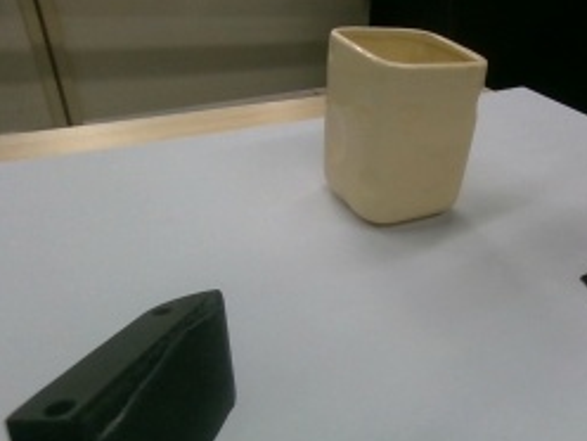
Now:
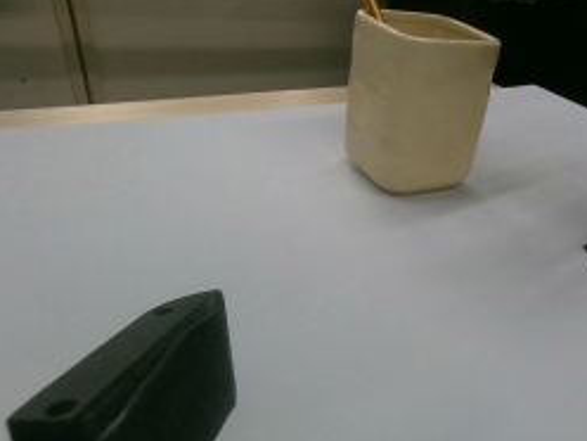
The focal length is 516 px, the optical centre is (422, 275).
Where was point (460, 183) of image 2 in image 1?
[447, 210]
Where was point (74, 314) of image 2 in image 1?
[24, 397]
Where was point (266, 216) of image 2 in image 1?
[240, 261]
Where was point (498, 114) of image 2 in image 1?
[487, 125]
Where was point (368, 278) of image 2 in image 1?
[350, 331]
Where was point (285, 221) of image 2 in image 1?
[260, 265]
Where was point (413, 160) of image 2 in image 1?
[396, 190]
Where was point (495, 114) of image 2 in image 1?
[485, 128]
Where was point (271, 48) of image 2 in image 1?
[251, 44]
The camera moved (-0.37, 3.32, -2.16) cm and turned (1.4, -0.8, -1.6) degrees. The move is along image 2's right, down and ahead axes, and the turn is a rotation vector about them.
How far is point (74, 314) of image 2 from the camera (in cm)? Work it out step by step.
In image 1: (24, 397)
Lens distortion: small
With the camera's turn undone = (24, 397) rotated by (-1.4, 0.8, 1.6) degrees = (30, 398)
Shift in y = 398 - 314 = 84 px
Pixels from centre = 398 - 275 = 123 px
Depth = (focal length × move down - pixels from centre × move ahead) / shift = (516 × 3.32 - 123 × (-2.16)) / 84 = (1713.12 - (-265.68)) / 84 = 1978.8 / 84 = 23.6 cm
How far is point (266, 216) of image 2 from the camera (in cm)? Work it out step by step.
In image 1: (240, 261)
Lens distortion: small
With the camera's turn undone = (240, 261) rotated by (-1.4, 0.8, 1.6) degrees = (248, 269)
Shift in y = 269 - 216 = 53 px
Pixels from centre = 269 - 275 = -6 px
Depth = (focal length × move down - pixels from centre × move ahead) / shift = (516 × 3.32 - (-6) × (-2.16)) / 53 = (1713.12 - 12.96) / 53 = 1700.16 / 53 = 32.1 cm
